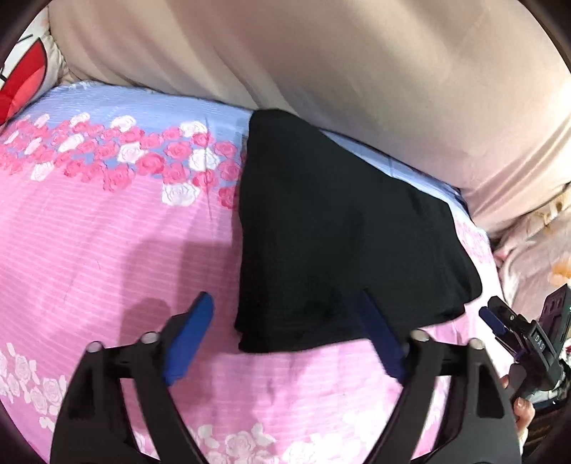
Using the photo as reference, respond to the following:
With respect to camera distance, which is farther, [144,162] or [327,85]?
[327,85]

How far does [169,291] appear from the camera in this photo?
0.443 ft

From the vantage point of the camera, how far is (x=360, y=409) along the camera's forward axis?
128 millimetres

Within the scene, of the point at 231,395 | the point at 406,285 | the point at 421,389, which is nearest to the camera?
the point at 421,389

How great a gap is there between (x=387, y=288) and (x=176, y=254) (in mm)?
175

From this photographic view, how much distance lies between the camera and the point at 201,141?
0.230 metres

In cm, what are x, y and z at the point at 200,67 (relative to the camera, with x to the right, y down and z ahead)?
(-11.5, -22.4, 21.9)

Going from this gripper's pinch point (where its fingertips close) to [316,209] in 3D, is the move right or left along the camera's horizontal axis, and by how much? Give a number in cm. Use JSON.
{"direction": "right", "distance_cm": 2.5}

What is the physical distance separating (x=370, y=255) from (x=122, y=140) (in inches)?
11.56

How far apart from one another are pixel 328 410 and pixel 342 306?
85 mm

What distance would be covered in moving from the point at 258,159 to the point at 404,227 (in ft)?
0.536

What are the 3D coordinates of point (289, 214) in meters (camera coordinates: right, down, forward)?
(0.004, -0.013, 0.161)

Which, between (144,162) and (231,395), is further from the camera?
(144,162)

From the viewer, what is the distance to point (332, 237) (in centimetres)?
16.6

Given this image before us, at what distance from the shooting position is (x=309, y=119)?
0.987ft

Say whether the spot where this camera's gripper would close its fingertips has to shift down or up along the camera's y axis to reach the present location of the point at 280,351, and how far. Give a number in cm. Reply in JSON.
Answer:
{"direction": "down", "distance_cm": 4.5}

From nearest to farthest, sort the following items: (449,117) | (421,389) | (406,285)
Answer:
(421,389), (406,285), (449,117)

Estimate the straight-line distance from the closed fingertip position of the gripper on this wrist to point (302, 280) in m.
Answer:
0.019

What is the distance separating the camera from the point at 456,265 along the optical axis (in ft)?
0.697

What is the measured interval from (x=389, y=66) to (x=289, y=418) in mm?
329

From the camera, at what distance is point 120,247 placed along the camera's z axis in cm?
13.5

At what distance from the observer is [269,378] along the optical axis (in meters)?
0.126

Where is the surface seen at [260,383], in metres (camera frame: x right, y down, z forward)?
(-0.016, 0.102, 0.122)

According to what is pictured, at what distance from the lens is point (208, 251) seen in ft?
0.541

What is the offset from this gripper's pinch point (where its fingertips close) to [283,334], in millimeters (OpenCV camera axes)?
(0, 30, -2)

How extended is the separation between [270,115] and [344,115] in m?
0.114

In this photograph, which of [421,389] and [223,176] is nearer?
[421,389]
